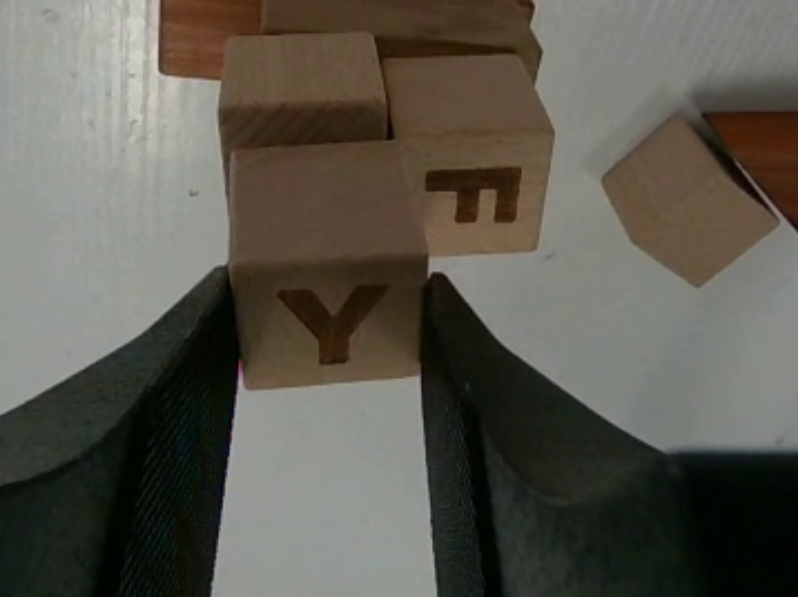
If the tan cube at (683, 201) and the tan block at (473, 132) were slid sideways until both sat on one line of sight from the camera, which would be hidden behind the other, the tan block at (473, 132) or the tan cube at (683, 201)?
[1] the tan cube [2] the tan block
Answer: [1]
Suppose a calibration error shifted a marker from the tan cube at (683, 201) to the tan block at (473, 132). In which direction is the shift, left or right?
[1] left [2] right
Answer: [1]
